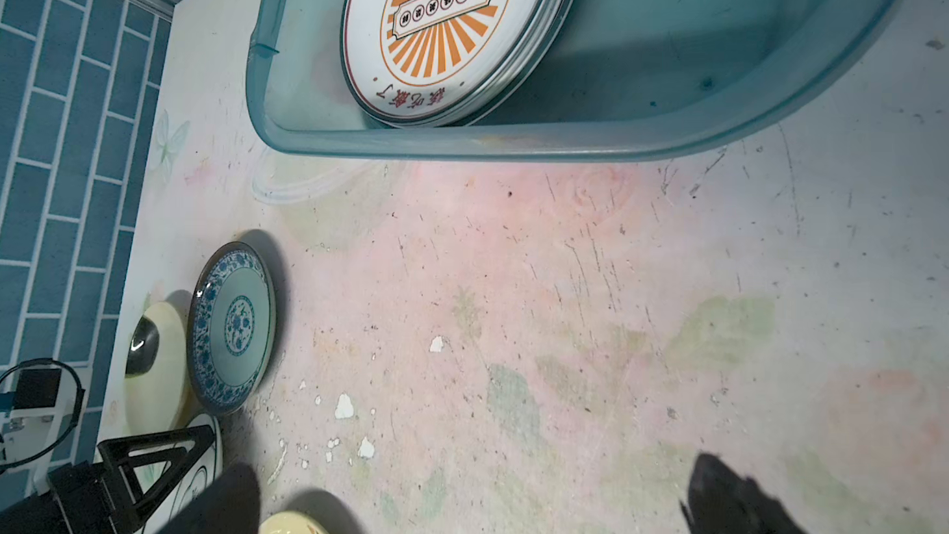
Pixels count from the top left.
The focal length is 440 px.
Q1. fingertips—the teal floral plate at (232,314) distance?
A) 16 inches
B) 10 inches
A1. A) 16 inches

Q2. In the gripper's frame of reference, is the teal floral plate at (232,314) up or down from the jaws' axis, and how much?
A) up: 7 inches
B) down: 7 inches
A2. B) down: 7 inches

